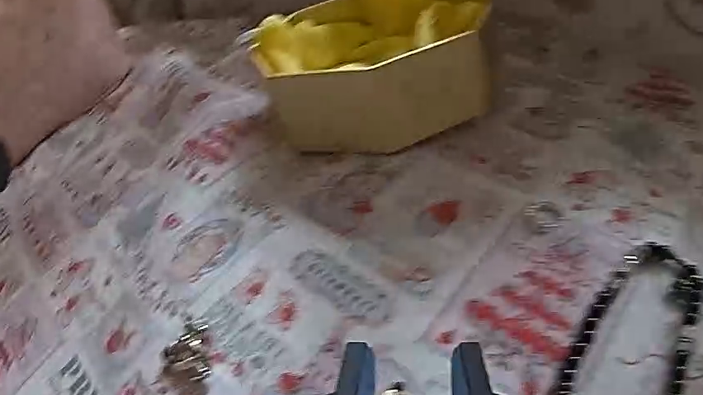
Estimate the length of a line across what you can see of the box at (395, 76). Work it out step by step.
Physical size ~ 9.6 cm
Endpoints: (277, 114), (482, 49)
Size in the image = sqrt((482 - 277)**2 + (114 - 49)**2) = 215 px
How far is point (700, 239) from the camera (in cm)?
17.4
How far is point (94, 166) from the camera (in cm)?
26.6
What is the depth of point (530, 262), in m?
0.178
